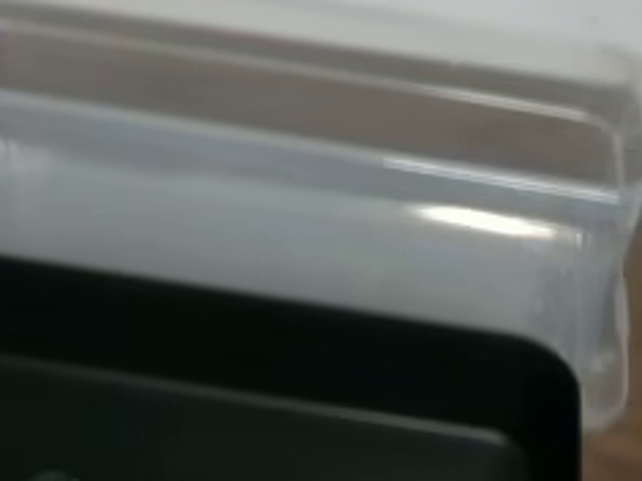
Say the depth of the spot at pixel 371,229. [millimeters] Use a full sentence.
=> The distance from the camera to the spot at pixel 371,229 is 319 mm.
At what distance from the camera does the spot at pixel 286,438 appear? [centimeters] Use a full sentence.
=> Seen from the camera, the spot at pixel 286,438 lies at a depth of 32.2 cm.
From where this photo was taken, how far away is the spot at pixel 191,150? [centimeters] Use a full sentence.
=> The spot at pixel 191,150 has a depth from the camera of 31.1 cm.
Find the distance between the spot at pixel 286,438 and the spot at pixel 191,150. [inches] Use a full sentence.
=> The distance from the spot at pixel 286,438 to the spot at pixel 191,150 is 4.2 in.
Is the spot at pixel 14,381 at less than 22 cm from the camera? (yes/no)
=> no
